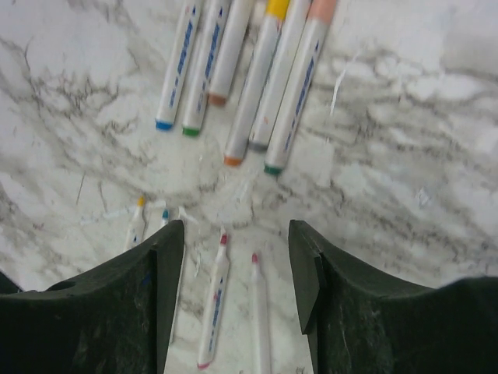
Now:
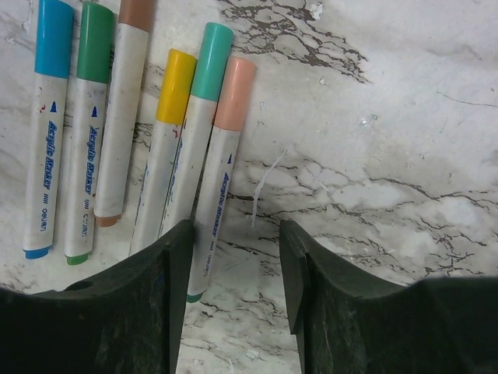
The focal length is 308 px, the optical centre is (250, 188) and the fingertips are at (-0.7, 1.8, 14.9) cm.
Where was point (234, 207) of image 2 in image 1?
[316, 96]
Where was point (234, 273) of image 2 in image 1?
[310, 160]
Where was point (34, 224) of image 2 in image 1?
[166, 99]
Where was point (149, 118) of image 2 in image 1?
[258, 21]
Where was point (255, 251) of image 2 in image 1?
[331, 138]
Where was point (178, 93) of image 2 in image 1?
out of view
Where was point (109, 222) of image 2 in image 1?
[218, 101]
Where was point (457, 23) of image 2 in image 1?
out of view
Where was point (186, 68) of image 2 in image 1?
out of view
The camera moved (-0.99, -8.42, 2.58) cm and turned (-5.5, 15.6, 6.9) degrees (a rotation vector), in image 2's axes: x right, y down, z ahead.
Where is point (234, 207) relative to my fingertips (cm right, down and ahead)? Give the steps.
Match in image 1: (316, 96)
Lens distortion: small
With the camera's turn undone = (316, 96) rotated by (5.5, -15.6, -6.9) degrees = (219, 62)
Disparity in y = 62 - 207 = -145 px
Pixels from centre = 62 - 188 = -126 px
Depth = (focal length * move down - pixels from centre * move ahead) / disparity = (308 * (-8.42) - (-126) * 2.58) / (-145) = (-2593.36 - (-325.08)) / (-145) = -2268.28 / (-145) = 15.6 cm
Right of the camera = (x - centre x) * depth / focal length = (234 - 250) * 15.6 / 308 = -0.8 cm
Down from the camera = (y - centre y) * depth / focal length = (207 - 188) * 15.6 / 308 = 1.0 cm
Offset = (right, down, depth) - fingertips = (-0.8, 1.0, 15.6) - (-0.7, 1.8, 14.9) = (-0.1, -0.8, 0.7) cm
Is that point where the fingertips would close? maybe
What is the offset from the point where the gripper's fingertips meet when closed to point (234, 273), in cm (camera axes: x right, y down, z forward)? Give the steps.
Match in image 1: (310, 160)
Lens distortion: small
With the camera's turn undone = (310, 160) rotated by (5.5, -15.6, -6.9) degrees = (220, 128)
Disparity in y = 128 - 273 = -145 px
Pixels from centre = 128 - 188 = -60 px
Depth = (focal length * move down - pixels from centre * move ahead) / disparity = (308 * (-8.42) - (-60) * 2.58) / (-145) = (-2593.36 - (-154.8)) / (-145) = -2438.56 / (-145) = 16.8 cm
Right of the camera = (x - centre x) * depth / focal length = (234 - 250) * 16.8 / 308 = -0.9 cm
Down from the camera = (y - centre y) * depth / focal length = (273 - 188) * 16.8 / 308 = 4.6 cm
Offset = (right, down, depth) - fingertips = (-0.9, 4.6, 16.8) - (-0.7, 1.8, 14.9) = (-0.2, 2.8, 1.9) cm
Is that point where the fingertips would close? no
